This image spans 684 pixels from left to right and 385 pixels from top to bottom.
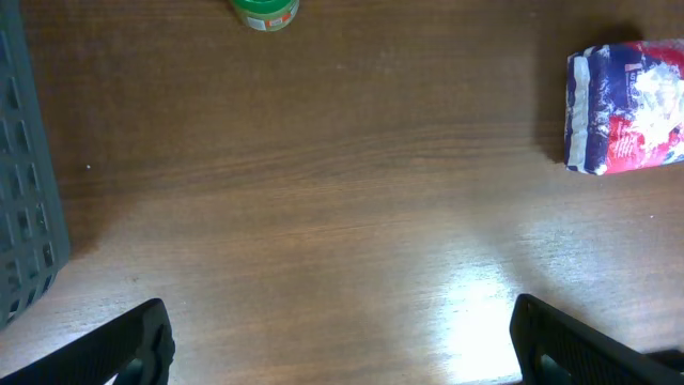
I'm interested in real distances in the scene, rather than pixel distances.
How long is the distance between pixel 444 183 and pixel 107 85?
14.61 inches

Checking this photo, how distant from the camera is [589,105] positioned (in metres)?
0.36

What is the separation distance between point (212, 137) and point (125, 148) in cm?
8.8

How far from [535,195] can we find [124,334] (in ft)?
1.48

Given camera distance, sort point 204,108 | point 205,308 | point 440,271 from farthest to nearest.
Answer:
point 440,271, point 205,308, point 204,108

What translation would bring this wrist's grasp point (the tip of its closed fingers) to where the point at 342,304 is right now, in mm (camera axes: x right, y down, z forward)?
(-1, 98, 317)

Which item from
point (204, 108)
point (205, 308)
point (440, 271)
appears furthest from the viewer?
point (440, 271)

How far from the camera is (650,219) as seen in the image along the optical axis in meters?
0.45

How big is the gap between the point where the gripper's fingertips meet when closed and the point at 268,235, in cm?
30.4

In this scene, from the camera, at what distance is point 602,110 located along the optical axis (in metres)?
0.35

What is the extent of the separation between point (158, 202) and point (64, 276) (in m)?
0.13

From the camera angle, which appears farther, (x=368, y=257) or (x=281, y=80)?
(x=368, y=257)

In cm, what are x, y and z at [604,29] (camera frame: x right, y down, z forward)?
(30.5, -19.2, 40.2)

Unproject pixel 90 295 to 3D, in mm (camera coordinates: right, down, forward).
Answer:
(-274, 111, 371)

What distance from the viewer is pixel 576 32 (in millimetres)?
398

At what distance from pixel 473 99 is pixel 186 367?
451mm

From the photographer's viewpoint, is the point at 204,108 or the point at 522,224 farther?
the point at 522,224

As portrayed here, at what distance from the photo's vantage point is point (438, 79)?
1.265 feet

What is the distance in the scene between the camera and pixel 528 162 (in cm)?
41.5

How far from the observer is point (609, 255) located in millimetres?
452

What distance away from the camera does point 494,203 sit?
41.8 centimetres

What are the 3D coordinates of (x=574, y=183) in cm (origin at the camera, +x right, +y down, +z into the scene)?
(28.7, -1.2, 42.8)

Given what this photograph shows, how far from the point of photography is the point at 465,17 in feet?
1.24

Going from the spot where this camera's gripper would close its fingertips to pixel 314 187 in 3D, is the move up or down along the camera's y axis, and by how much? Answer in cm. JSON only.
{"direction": "up", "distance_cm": 4.0}

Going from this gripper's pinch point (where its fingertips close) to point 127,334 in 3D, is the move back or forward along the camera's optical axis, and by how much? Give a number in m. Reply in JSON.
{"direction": "back", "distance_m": 0.019}

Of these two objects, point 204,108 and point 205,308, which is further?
point 205,308

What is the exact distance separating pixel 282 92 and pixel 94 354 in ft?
1.08
